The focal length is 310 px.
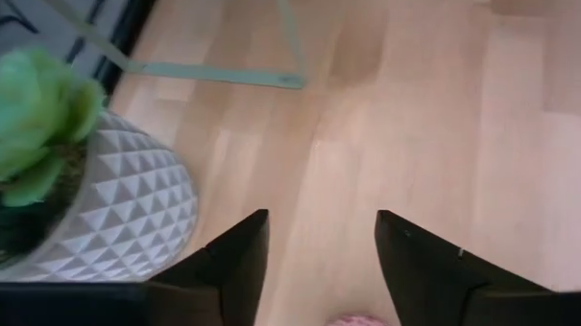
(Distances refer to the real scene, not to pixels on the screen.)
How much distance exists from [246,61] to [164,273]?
0.991 ft

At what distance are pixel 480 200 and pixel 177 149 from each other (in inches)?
10.89

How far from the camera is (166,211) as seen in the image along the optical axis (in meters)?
0.227

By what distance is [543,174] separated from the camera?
0.790 ft

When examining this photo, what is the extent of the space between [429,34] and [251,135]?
0.657 ft

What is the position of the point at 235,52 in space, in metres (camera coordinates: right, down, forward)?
(-0.060, -0.121, 0.341)

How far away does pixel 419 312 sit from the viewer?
0.247 ft

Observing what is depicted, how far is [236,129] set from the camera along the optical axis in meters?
0.307

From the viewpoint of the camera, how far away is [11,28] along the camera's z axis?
5.856 ft

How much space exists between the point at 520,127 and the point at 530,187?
0.052m

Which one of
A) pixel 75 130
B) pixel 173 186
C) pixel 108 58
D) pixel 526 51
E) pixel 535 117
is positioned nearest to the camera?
pixel 75 130

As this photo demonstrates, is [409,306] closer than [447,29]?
Yes

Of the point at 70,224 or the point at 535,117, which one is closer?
the point at 70,224

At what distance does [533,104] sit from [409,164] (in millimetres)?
117

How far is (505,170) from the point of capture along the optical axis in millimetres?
247

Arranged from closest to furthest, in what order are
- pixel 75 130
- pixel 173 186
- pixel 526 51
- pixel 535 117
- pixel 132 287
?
pixel 132 287 → pixel 75 130 → pixel 173 186 → pixel 535 117 → pixel 526 51

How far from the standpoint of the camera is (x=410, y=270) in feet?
0.260

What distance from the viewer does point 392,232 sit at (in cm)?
8.9

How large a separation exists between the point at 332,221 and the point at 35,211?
195mm

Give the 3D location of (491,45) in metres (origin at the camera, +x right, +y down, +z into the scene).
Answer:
(0.187, -0.109, 0.287)

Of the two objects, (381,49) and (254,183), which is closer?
(254,183)

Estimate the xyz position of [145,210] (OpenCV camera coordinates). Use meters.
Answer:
(-0.096, 0.032, 0.206)

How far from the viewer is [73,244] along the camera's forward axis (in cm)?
16.7
